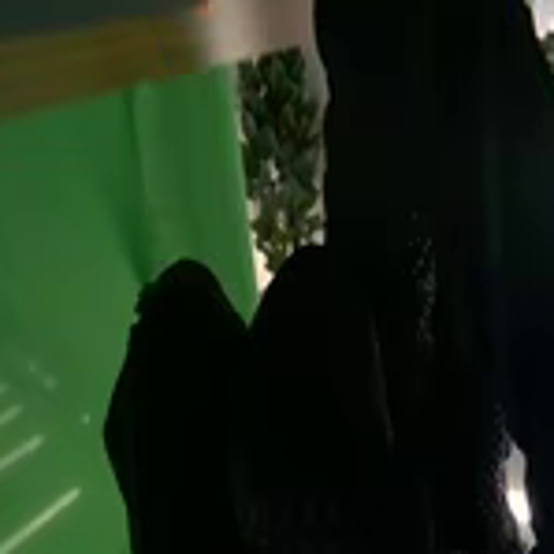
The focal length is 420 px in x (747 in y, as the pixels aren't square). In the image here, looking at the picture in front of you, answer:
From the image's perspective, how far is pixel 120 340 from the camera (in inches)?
50.97

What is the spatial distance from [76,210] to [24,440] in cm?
36.1

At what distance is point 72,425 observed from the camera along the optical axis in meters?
1.204

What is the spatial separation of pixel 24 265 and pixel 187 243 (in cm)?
41.4

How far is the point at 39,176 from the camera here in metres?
1.180

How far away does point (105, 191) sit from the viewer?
50.73 inches

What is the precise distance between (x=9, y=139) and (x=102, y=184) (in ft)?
0.725

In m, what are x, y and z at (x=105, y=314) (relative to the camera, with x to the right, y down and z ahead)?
(-0.482, 0.062, 1.271)

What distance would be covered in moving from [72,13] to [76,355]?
108.3cm

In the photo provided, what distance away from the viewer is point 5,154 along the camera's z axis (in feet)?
3.721

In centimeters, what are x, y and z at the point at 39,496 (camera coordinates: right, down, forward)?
(-60.6, 32.0, 115.0)

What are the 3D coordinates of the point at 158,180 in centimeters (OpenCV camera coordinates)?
(-35.2, -16.3, 133.5)

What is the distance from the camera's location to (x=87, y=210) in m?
1.251

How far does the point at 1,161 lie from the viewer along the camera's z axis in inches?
44.46

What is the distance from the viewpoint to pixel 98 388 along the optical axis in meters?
1.251

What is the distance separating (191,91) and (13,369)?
2.102ft

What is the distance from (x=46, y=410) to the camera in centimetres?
116.7

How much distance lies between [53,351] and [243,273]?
527mm
